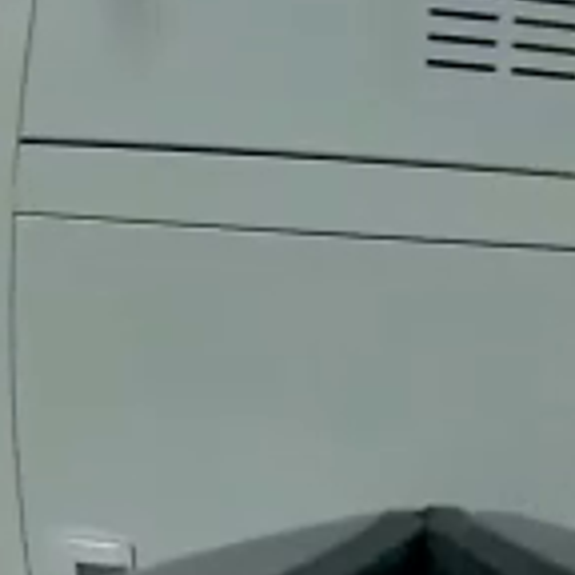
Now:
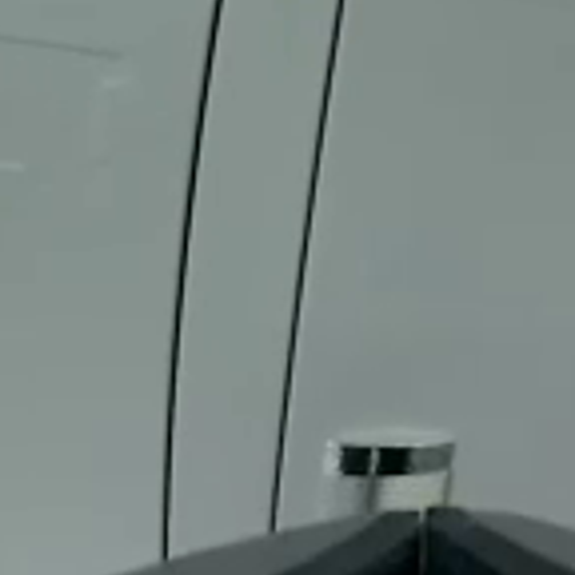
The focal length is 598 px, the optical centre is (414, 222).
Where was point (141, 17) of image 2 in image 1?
[564, 338]
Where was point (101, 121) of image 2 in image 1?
[544, 400]
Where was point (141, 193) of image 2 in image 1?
[568, 437]
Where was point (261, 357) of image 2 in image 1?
out of view
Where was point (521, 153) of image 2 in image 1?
out of view
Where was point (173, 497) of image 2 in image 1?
out of view
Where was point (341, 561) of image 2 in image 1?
on the gripper
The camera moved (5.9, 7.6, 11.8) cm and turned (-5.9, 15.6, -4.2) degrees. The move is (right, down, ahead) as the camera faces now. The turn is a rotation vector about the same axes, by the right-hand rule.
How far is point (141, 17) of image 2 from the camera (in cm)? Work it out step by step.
In image 1: (564, 338)
Lens distortion: too large to triangulate
Estimated depth ≈ 13.8 cm
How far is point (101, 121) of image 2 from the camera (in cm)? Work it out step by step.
In image 1: (544, 400)
Lens distortion: too large to triangulate
Estimated depth ≈ 13.8 cm
